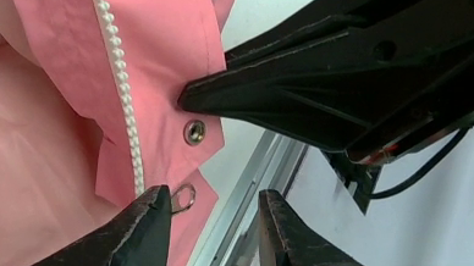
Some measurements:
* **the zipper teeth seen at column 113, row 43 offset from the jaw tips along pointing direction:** 0.037 meters.
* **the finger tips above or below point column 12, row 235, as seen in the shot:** Above.
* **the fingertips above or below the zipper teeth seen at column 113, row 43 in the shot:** Below.
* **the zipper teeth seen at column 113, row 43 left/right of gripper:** Left.
